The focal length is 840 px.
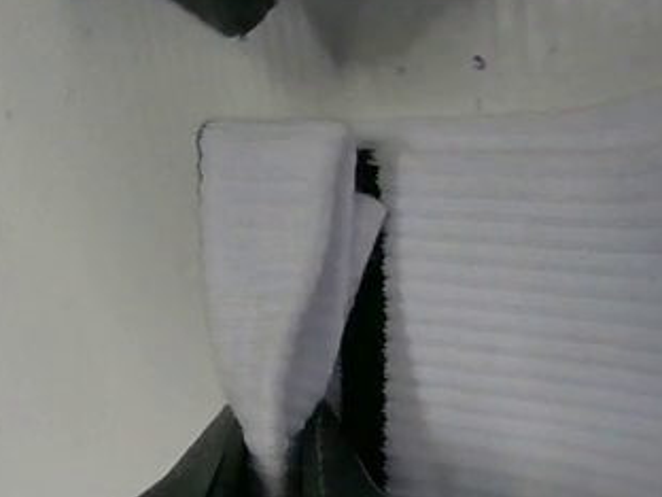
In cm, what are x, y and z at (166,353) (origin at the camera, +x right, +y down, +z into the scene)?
(-3.5, 2.2, 17.5)

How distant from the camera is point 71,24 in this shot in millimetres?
174

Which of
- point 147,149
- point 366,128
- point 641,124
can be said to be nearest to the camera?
point 641,124

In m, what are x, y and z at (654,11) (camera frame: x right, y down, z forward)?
(0.044, -0.032, 0.119)

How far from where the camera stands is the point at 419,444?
0.143 meters

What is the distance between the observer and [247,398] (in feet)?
0.421

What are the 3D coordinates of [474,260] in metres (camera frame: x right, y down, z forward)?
(0.023, 0.002, 0.135)

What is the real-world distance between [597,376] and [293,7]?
8.0 centimetres

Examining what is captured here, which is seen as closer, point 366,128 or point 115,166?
point 366,128

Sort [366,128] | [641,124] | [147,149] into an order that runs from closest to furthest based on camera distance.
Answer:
[641,124] → [366,128] → [147,149]

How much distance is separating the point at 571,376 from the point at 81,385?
0.114 metres

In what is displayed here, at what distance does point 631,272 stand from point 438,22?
4.9 cm

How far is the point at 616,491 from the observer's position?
0.129m

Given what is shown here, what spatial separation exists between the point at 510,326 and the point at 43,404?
0.396 ft

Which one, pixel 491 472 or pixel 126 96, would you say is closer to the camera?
pixel 491 472

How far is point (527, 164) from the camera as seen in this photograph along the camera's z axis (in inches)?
5.12

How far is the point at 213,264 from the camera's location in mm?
134

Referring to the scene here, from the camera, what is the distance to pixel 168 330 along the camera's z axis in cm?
17.4

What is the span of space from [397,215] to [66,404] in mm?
102

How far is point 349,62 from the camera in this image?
0.470 feet

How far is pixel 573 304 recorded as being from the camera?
12.9 centimetres

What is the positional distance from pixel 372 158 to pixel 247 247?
0.026 meters
